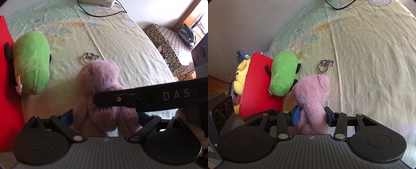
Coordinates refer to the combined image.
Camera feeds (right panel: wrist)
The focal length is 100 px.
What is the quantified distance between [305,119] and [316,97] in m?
0.032

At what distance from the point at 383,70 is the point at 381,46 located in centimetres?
4.5

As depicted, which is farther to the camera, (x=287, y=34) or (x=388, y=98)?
(x=287, y=34)

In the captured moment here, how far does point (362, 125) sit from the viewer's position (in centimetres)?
6.5

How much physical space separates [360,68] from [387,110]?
3.18 inches

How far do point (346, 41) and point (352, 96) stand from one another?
4.58 inches

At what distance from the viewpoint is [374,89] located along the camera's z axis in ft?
0.397

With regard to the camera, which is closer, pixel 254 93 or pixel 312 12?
pixel 254 93

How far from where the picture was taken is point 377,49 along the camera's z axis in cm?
12.8

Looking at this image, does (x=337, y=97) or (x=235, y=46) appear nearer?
(x=337, y=97)

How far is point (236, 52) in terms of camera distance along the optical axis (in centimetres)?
83.7

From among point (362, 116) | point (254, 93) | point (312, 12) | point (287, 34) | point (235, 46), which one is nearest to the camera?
point (362, 116)

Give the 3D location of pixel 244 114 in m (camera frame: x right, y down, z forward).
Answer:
(-0.172, 0.077, 0.194)

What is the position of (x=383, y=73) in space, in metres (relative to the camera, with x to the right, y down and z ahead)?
(0.105, -0.016, 0.115)

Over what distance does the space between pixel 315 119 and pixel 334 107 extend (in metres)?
0.066

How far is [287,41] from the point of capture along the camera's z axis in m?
0.424

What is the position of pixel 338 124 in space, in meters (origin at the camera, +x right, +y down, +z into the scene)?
(0.021, 0.032, 0.072)

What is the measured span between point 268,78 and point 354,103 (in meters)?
0.240

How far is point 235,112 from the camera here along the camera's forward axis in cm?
19.5

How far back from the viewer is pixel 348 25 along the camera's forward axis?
0.610ft

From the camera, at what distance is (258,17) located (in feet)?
1.584

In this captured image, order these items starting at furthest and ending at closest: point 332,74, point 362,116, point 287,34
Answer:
point 287,34 > point 332,74 > point 362,116

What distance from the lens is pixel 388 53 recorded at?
11.4 centimetres
